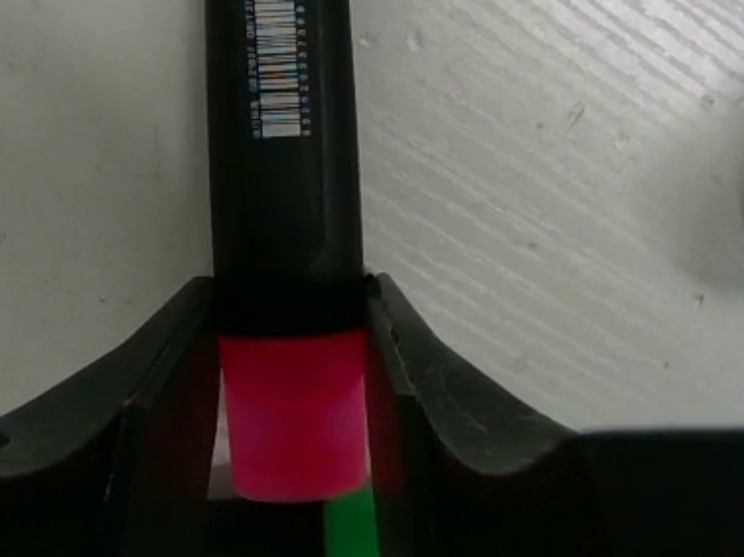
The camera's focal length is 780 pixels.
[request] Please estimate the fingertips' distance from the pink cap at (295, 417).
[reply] 0.025 m
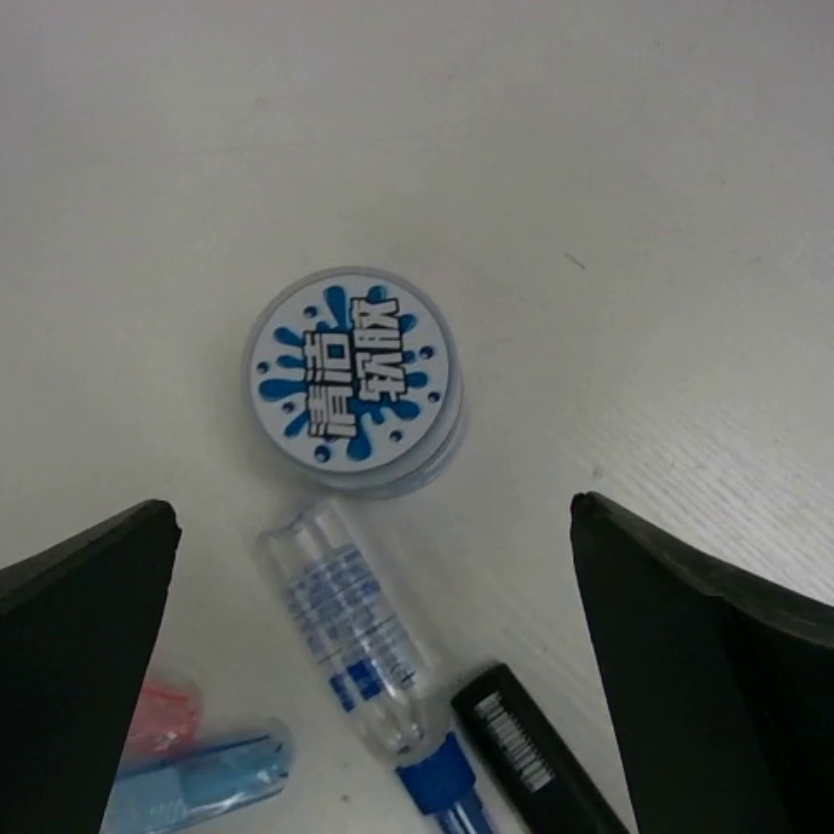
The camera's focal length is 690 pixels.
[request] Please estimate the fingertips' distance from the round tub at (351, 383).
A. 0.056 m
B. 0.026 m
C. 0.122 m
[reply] A
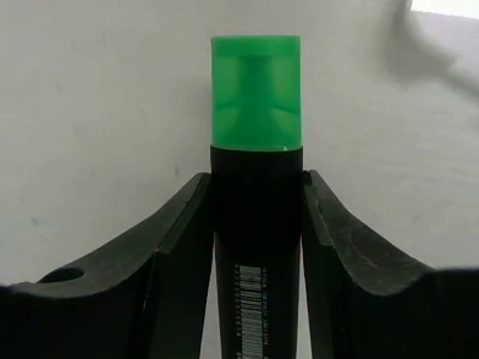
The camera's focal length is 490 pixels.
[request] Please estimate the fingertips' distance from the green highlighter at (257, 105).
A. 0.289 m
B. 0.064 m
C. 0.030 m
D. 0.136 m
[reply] C
